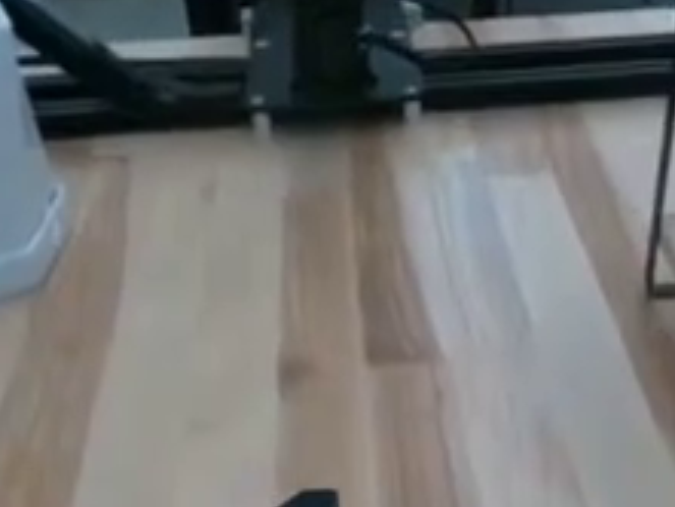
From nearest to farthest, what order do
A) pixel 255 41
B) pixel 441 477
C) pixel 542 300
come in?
pixel 441 477
pixel 542 300
pixel 255 41

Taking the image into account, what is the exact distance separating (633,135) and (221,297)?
0.321 metres

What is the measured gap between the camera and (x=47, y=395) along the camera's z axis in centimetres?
49.9

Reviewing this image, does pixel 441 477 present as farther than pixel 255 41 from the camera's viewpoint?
No

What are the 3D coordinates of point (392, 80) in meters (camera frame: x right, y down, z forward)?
(0.042, -0.121, 0.721)

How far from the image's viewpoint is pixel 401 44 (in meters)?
0.732

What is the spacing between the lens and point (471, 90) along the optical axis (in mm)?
742

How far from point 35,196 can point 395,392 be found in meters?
0.240

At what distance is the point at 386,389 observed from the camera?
48.1cm

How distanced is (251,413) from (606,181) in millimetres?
299

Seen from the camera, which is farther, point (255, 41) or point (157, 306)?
point (255, 41)

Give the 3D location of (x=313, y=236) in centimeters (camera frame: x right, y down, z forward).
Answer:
(-1.3, -0.9, 60.8)

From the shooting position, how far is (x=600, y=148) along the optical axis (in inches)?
26.68

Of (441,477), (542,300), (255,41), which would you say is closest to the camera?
(441,477)

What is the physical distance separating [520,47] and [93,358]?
445mm

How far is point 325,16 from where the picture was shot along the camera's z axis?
70.5cm

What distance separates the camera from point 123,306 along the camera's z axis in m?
0.559

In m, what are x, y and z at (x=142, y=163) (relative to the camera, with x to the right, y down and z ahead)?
(-0.131, -0.059, 0.708)

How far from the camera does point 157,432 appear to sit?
1.532 ft

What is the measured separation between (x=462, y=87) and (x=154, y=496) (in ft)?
1.384

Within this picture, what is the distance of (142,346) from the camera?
0.527 meters

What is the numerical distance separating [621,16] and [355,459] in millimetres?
556
